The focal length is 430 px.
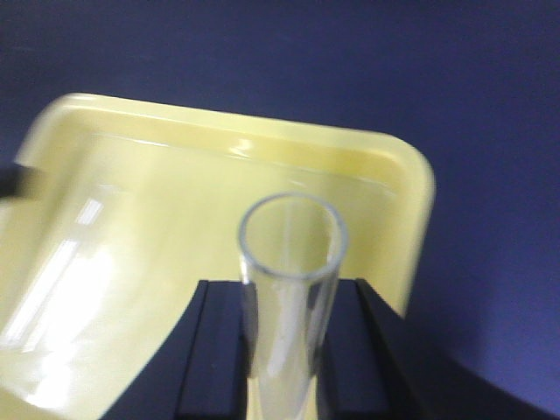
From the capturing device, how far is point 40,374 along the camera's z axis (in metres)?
0.329

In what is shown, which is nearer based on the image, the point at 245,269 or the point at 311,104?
the point at 245,269

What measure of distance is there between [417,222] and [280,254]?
16.3cm

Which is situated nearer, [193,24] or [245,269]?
[245,269]

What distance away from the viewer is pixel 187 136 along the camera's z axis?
1.111 feet

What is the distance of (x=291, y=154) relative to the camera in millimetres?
305

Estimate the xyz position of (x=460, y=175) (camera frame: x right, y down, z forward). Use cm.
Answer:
(11.9, -1.3, 28.4)

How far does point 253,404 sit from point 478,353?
7.37 inches

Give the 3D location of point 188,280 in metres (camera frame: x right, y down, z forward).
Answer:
(-0.067, 0.062, 0.316)

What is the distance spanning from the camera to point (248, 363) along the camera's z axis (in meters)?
0.092

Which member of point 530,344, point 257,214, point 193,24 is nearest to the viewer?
point 257,214

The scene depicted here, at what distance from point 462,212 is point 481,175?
0.091ft

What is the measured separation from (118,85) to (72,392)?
0.856ft

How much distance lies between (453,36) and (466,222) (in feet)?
0.466

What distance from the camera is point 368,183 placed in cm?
29.6

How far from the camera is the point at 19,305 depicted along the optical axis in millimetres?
354

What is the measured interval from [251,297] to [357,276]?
7.87 inches

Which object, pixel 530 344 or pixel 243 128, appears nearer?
pixel 530 344

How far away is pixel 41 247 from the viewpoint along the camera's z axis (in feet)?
1.201

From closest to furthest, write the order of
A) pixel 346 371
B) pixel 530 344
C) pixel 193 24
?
1. pixel 346 371
2. pixel 530 344
3. pixel 193 24

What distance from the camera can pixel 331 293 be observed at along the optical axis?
0.090m

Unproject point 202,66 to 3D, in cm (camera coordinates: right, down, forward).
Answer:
(-6.8, -11.4, 37.9)

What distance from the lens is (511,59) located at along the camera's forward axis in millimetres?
300
